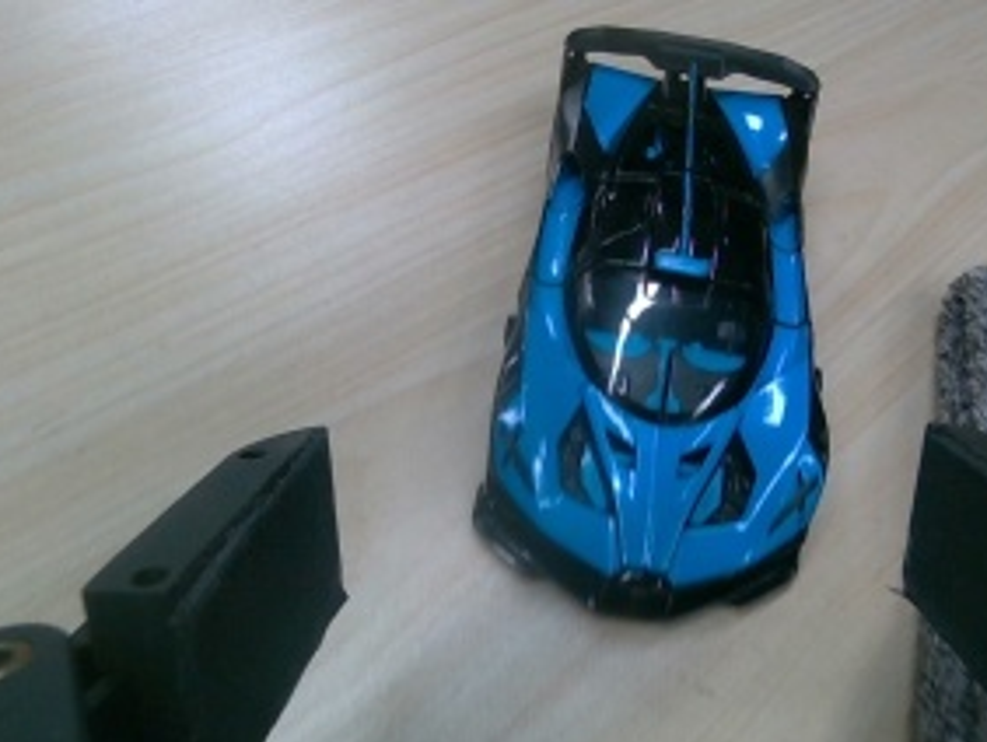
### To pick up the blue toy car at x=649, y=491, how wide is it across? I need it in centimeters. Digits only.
6.3

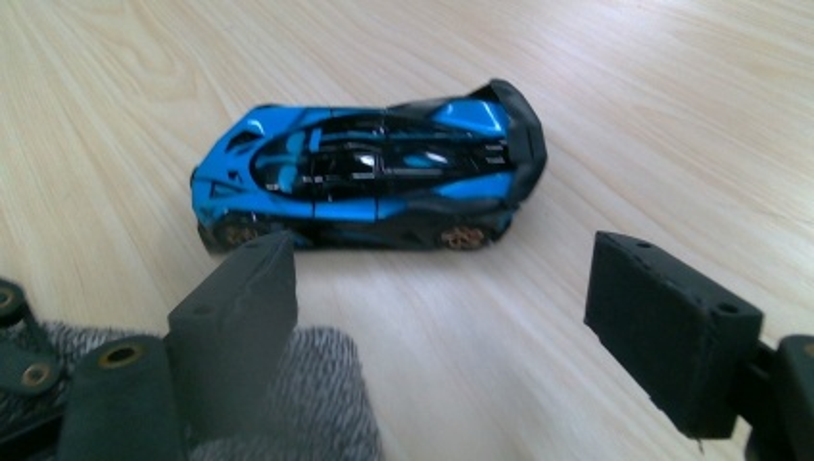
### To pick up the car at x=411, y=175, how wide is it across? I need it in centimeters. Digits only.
6.2

